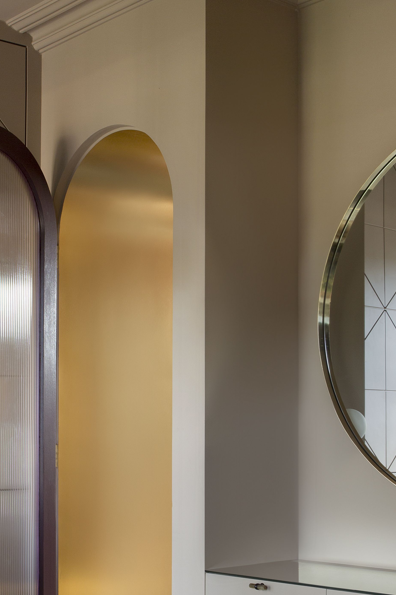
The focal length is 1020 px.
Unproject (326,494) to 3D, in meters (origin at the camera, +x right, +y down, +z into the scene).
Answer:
(0.50, 0.76, 3.91)

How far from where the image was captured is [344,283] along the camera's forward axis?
390 cm

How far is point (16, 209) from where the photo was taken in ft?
13.3

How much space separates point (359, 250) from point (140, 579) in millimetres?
1834

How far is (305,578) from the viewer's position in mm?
3437

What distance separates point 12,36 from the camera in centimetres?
461

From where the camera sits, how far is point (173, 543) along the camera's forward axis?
3.80 m

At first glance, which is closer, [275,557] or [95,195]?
[275,557]

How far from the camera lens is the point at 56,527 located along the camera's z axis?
13.2 feet

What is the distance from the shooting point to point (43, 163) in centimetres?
464

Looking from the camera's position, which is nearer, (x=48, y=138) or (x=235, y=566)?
(x=235, y=566)

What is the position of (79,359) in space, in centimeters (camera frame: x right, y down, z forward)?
(-53, 28, 458)

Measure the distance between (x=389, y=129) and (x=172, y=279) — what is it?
46.9 inches

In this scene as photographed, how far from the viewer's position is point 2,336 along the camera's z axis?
3914mm

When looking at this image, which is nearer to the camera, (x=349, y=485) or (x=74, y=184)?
(x=349, y=485)

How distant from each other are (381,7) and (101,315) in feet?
5.68

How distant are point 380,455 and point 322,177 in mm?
1112

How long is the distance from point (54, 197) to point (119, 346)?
72 centimetres

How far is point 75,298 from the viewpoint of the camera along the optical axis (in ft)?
15.1

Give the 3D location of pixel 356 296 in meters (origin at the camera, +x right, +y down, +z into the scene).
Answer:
(0.59, 0.00, 3.85)

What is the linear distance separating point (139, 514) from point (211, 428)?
3.52ft
